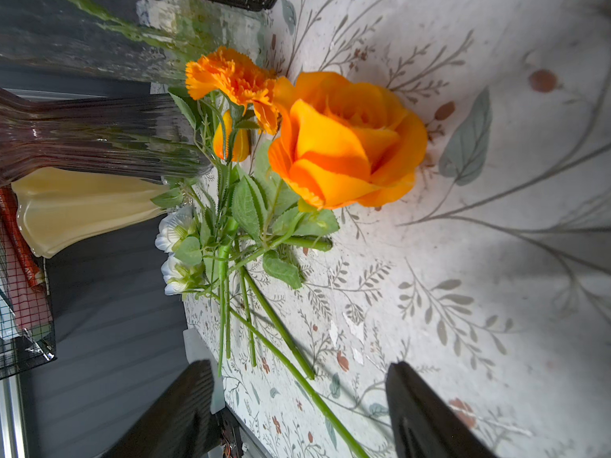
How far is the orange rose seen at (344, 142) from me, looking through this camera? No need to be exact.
It's about 4 in away.
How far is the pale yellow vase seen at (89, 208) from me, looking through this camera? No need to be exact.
It's about 16 in away.
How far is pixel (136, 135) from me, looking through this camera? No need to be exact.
It's about 12 in away.
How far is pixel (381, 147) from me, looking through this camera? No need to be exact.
It's about 4 in away.
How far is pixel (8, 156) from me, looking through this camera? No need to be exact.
It's about 10 in away.
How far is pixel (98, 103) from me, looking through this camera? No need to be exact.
It's about 12 in away.
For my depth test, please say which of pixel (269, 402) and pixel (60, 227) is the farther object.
That's pixel (60, 227).
